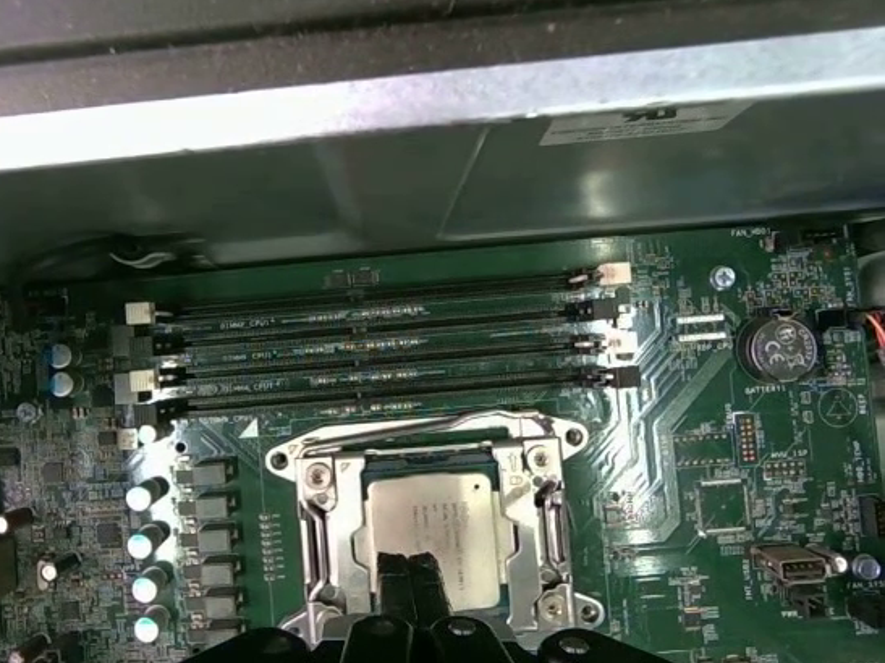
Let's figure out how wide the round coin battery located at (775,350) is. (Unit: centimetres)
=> 2.3 cm
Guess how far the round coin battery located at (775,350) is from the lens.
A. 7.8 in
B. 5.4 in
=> A
